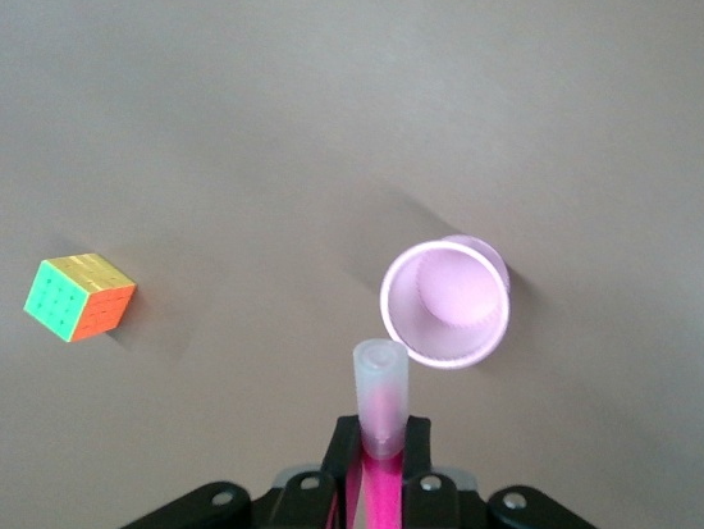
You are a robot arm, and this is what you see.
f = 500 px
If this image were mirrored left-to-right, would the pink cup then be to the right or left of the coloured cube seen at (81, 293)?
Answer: left
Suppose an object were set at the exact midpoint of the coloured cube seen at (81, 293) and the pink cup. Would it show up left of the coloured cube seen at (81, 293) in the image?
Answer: no
